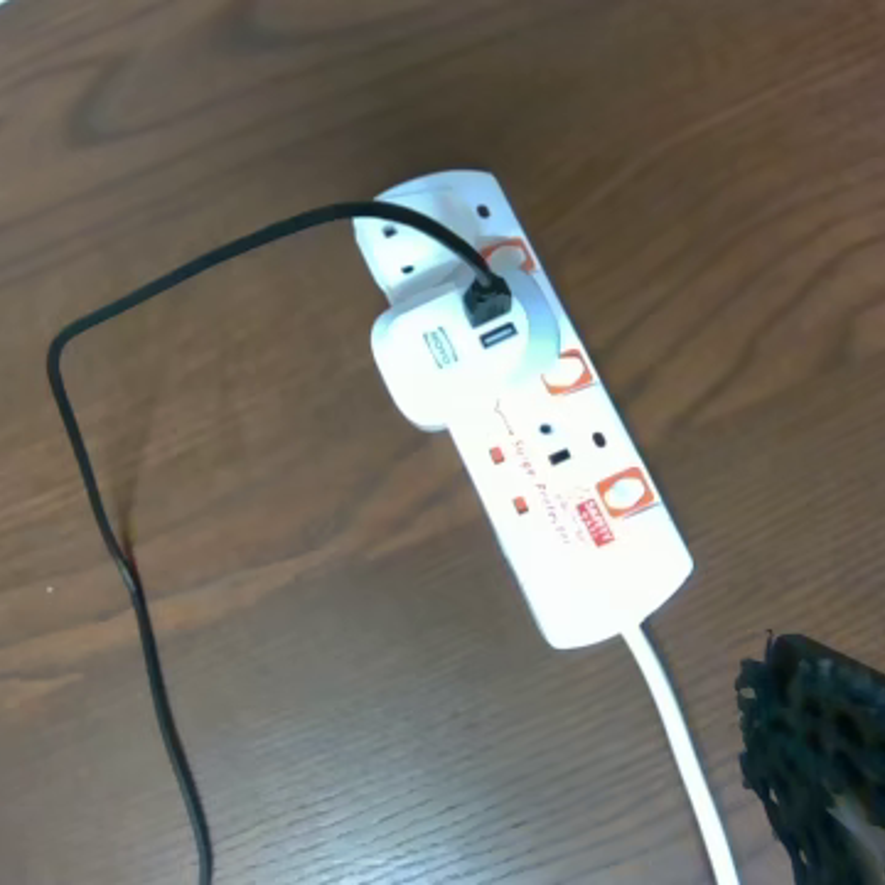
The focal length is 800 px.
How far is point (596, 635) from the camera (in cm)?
30.8
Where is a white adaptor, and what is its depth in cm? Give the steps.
Location: (490, 369)
Opposite edges: (509, 563), (656, 488)
Size in the image = √((656 − 509)² + (563 − 488)²) = 165 px
Actual size ≈ 6.5 cm
Depth = focal length × actual size ÷ size in the image = 800 × 6.5 ÷ 165 = 31.5 cm
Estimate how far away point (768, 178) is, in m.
0.346
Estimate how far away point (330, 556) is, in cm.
35.5
